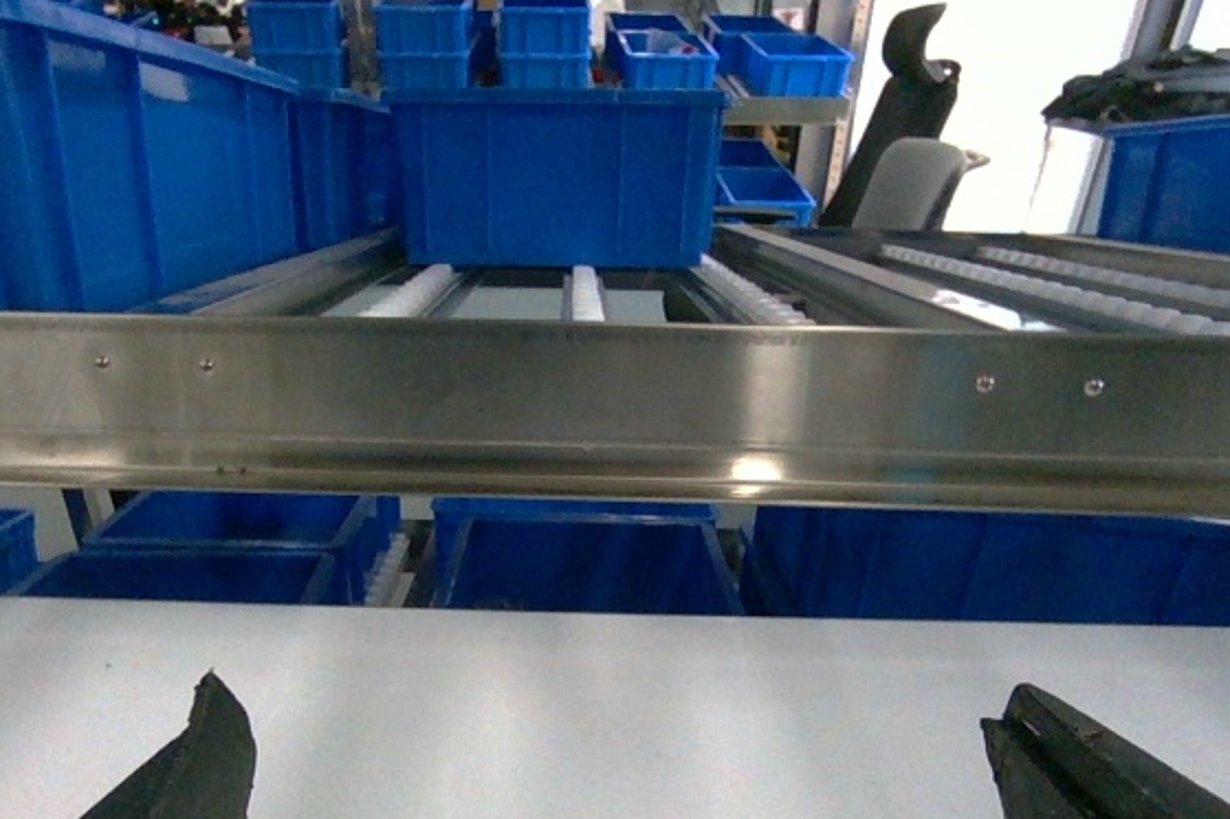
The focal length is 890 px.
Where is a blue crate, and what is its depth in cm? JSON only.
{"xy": [511, 181], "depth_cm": 88.7}
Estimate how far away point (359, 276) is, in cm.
81.7
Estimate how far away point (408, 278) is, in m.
0.878
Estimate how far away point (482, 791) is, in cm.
42.8
